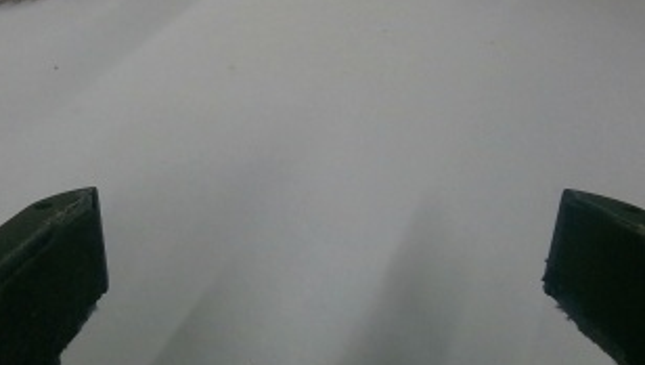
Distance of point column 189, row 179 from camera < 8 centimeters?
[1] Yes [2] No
2
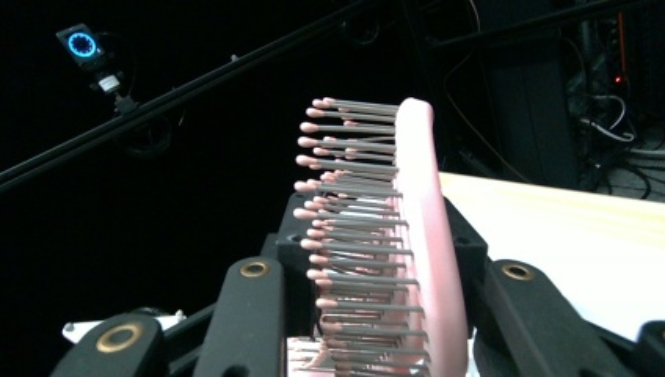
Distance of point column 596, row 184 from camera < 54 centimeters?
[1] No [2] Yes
1
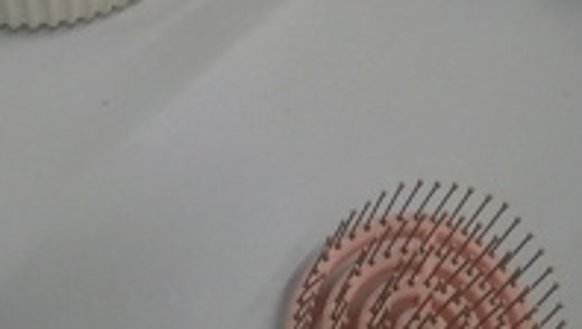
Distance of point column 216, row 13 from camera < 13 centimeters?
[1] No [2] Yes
1
